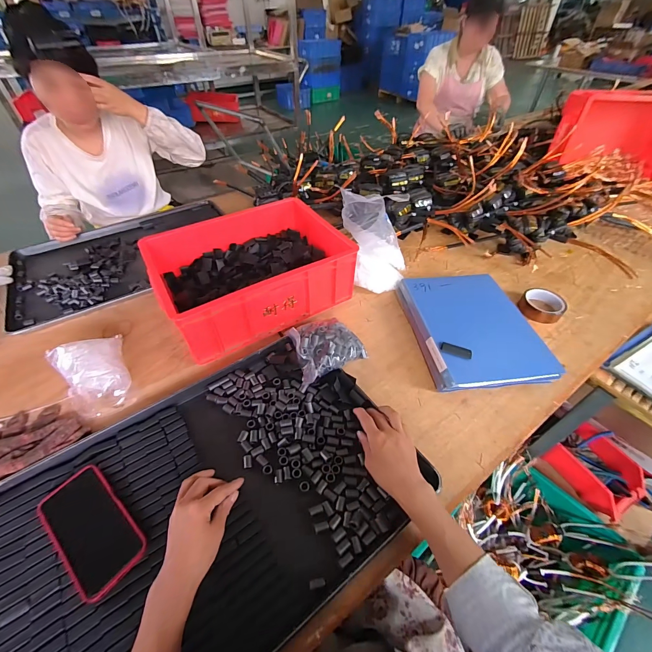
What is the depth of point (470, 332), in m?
0.68
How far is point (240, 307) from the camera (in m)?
0.67
